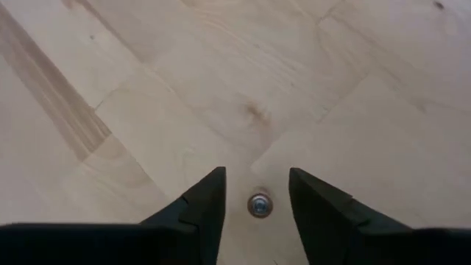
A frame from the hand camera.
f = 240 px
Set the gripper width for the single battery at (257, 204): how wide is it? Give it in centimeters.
1.4 centimeters.
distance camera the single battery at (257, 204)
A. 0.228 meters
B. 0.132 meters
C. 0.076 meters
B.
